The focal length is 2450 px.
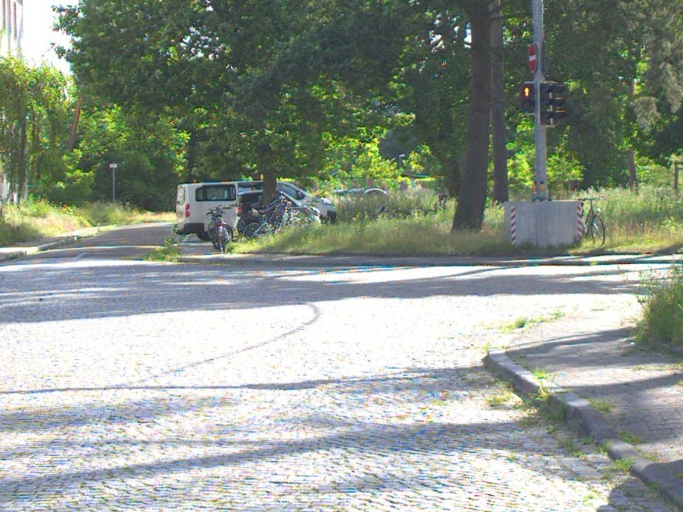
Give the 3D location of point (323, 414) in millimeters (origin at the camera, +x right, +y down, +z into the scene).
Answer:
(-115, 1051, 16375)

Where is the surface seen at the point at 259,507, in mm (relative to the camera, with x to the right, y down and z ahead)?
(-384, 1173, 11503)

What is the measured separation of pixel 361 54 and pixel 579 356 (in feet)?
110

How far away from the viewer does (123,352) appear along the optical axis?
22.5 metres

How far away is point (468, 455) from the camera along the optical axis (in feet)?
45.3

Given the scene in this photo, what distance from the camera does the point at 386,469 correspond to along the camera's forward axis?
1304 centimetres

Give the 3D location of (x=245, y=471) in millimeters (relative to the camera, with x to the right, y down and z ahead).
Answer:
(-509, 1135, 12958)

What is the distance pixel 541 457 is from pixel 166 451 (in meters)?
2.14

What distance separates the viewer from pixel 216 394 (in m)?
17.8

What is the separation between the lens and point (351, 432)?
15120 mm

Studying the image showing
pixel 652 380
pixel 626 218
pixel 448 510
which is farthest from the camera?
pixel 626 218

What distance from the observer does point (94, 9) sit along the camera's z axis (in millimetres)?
68910

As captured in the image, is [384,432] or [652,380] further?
[652,380]

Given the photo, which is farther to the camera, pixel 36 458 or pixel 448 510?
pixel 36 458

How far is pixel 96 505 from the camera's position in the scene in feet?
38.2

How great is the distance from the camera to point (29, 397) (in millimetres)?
17956

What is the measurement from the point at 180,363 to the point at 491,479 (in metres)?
8.23

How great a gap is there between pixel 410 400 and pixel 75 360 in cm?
534

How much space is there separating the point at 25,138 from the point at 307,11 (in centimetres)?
1623

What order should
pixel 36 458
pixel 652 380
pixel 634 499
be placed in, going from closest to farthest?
pixel 634 499 → pixel 36 458 → pixel 652 380

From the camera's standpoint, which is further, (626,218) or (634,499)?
(626,218)

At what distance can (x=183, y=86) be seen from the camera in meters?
68.7

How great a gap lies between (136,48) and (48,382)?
5054 cm
